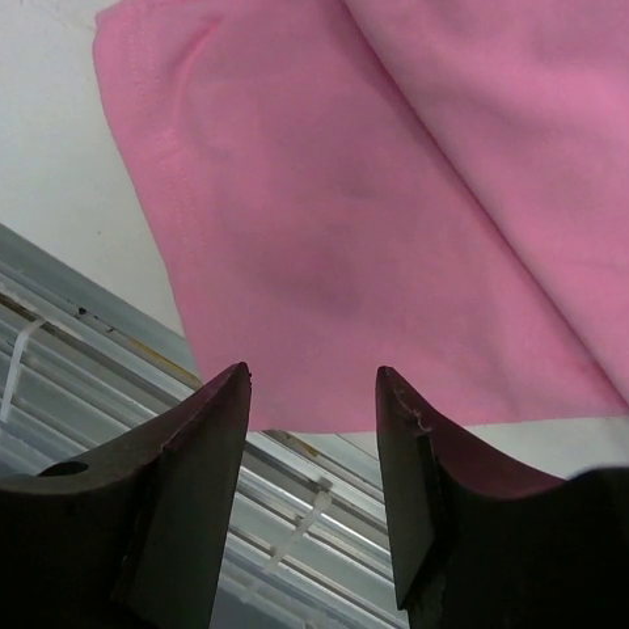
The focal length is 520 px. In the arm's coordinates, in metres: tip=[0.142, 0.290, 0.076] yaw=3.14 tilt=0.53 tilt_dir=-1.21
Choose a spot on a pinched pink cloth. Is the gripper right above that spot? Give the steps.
Pinched pink cloth: pixel (485, 197)
Spot straight below the gripper: (349, 305)
Gap right in the image: about 0.047 m
Gap up in the image: about 0.044 m
Image right, in the arm's axes = (cos(yaw), sin(yaw)) = (cos(3.14), sin(3.14)) = (-1.000, 0.002)
Image up, in the arm's axes = (-sin(yaw), cos(yaw)) = (-0.002, -1.000)
Move = gap right * image right + gap up * image up = 0.047 * (-1.000, 0.002) + 0.044 * (-0.002, -1.000) = (-0.047, -0.044) m
Target = tip + move = (0.142, 0.290) + (-0.047, -0.044) = (0.095, 0.246) m
Distance to move = sqrt((-0.047)^2 + (-0.044)^2) = 0.064 m
Lined up (within 0.02 m)? 0.064 >= 0.02, so no
